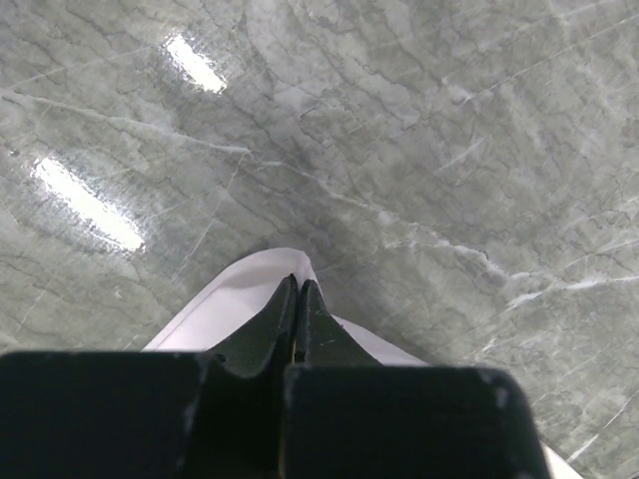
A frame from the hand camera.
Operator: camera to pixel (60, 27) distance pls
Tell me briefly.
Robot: Around 5.6 inches.
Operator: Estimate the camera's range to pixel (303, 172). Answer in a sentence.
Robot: I'd estimate 6.9 inches.
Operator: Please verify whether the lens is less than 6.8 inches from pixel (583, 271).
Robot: No.
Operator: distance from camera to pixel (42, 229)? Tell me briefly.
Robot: Estimated at 6.4 inches.
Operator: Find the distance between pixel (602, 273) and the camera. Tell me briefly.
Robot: Somewhere near 9.0 inches.
